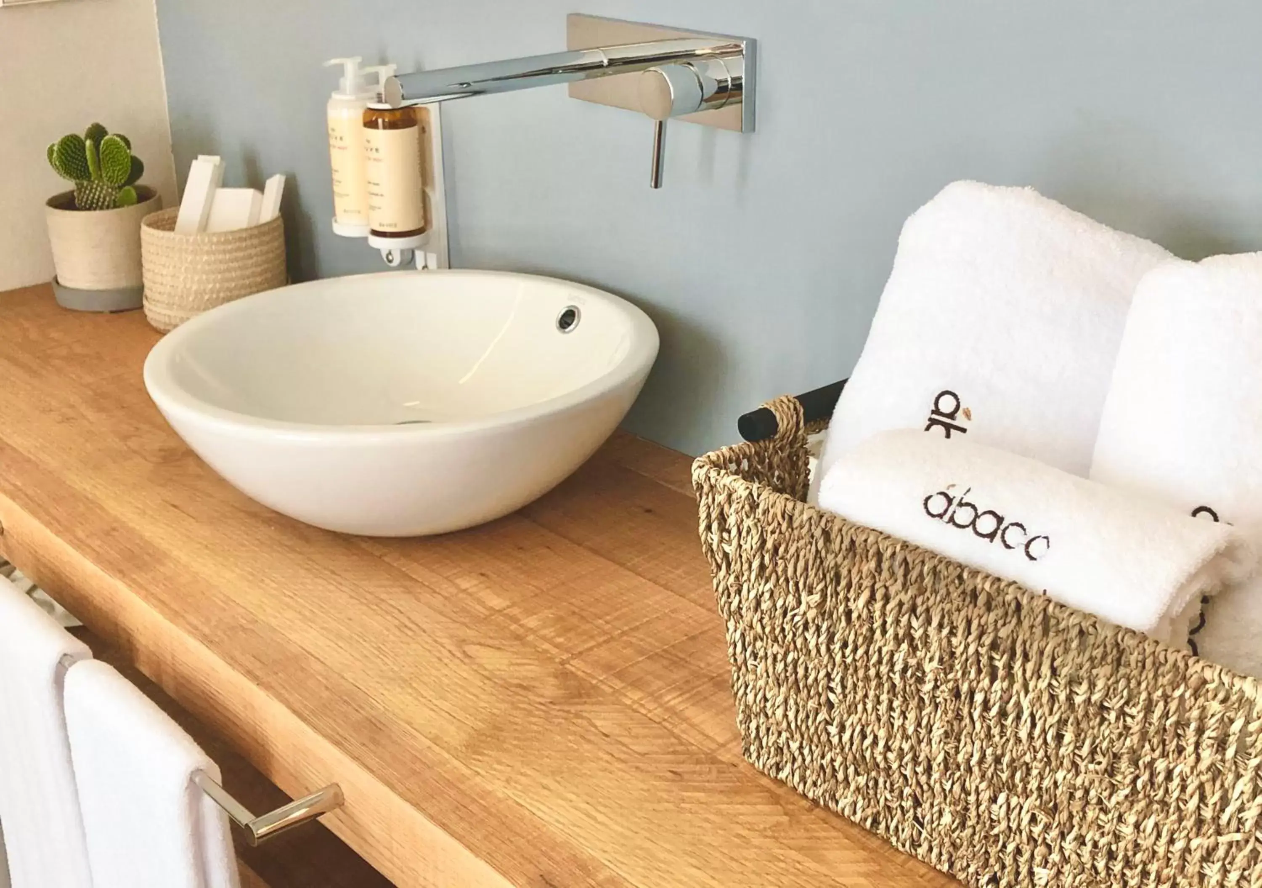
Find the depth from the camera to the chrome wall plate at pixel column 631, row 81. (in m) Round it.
Close to 1.69 m.
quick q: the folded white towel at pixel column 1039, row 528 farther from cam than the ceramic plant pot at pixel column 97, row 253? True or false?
False.
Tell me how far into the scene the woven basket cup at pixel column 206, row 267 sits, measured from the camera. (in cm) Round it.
Maybe 199 cm.
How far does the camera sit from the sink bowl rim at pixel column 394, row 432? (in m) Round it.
Maybe 1.50 m.
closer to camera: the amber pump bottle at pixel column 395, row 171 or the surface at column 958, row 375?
The surface at column 958, row 375 is the nearer one.
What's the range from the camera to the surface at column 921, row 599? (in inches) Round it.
The camera is 48 in from the surface at column 921, row 599.
